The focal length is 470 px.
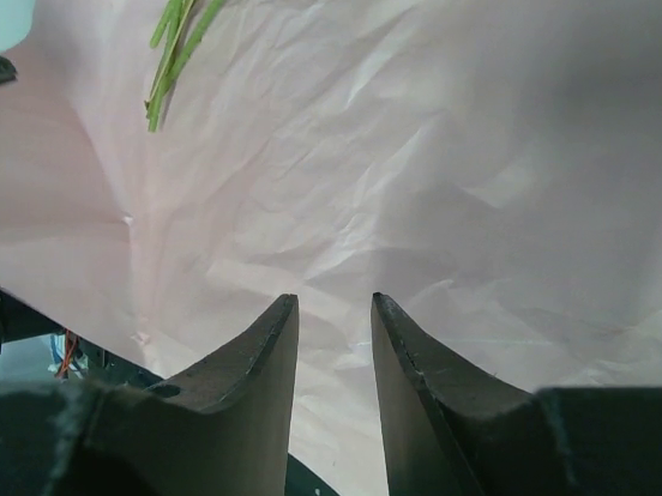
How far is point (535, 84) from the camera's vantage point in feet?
0.564

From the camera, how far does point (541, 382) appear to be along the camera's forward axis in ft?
0.579

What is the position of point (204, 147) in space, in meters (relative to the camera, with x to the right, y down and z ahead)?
(-0.085, -0.067, 0.315)

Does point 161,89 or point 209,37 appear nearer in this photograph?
point 209,37

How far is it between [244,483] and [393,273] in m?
0.159

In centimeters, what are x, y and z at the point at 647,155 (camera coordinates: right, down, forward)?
(10.3, -3.0, 15.0)

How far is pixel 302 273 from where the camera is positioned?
258mm

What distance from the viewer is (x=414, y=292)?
0.211 meters

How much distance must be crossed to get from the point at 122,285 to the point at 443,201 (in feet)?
1.001

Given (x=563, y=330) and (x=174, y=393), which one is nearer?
(x=174, y=393)

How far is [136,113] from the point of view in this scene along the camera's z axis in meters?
0.373

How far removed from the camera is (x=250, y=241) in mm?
288

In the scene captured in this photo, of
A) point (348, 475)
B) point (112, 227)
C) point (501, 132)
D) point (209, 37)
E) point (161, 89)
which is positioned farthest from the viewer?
point (112, 227)

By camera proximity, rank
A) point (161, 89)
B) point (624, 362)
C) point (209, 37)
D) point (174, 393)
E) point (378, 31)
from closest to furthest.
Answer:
point (174, 393), point (624, 362), point (378, 31), point (209, 37), point (161, 89)

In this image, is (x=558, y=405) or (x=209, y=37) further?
(x=209, y=37)

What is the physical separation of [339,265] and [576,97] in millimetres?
128

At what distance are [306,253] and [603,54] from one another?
16.0 cm

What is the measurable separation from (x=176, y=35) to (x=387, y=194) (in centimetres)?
19.2

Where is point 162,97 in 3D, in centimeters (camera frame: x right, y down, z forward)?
(-12.3, -11.0, 34.2)

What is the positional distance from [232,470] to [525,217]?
5.95 inches

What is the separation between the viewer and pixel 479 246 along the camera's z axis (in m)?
0.190

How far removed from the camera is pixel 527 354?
0.179 m

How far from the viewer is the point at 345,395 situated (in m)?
0.239
